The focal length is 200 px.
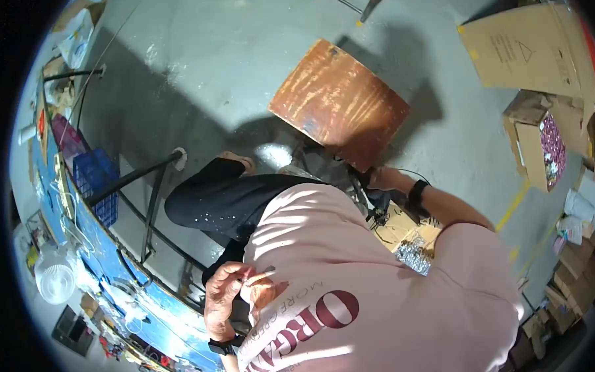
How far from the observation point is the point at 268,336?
0.576 ft

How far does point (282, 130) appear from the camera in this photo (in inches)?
35.53

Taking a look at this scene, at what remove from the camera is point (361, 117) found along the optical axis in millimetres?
457

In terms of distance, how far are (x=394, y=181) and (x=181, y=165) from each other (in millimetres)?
1003

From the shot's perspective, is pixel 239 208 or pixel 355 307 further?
pixel 239 208

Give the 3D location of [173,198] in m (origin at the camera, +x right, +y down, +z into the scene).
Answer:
(-0.344, 0.032, 0.485)

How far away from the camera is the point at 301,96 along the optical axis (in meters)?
0.46

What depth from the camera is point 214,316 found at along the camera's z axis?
276mm

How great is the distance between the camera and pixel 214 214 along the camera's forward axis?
0.41 metres

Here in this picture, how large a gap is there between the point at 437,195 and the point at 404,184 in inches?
4.03

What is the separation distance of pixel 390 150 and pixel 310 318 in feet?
2.94

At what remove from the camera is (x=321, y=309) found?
16.5 cm

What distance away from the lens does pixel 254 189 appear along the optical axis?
15.65 inches

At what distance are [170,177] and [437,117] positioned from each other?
142.7cm

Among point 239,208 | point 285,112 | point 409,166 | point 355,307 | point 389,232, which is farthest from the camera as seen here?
point 409,166

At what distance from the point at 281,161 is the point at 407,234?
65.4 cm

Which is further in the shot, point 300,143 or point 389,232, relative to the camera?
point 300,143

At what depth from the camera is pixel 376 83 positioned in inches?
16.69

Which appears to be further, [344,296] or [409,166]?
[409,166]

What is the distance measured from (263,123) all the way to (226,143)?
0.20 metres

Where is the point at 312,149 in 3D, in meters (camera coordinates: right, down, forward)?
(0.067, -0.168, 0.911)

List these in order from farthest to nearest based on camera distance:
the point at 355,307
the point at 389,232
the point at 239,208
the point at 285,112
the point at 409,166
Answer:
the point at 409,166, the point at 389,232, the point at 285,112, the point at 239,208, the point at 355,307

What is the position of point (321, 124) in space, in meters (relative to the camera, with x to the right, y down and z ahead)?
(0.057, -0.152, 0.479)
